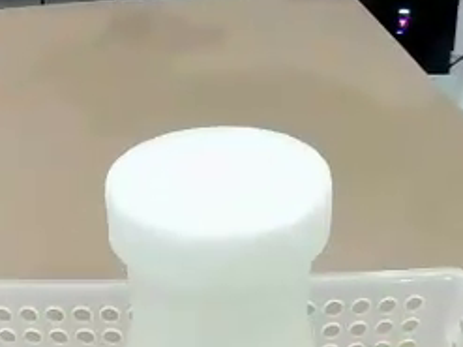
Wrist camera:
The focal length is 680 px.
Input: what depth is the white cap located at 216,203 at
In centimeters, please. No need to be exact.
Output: 15 cm
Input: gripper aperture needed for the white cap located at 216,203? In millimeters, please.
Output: 49 mm
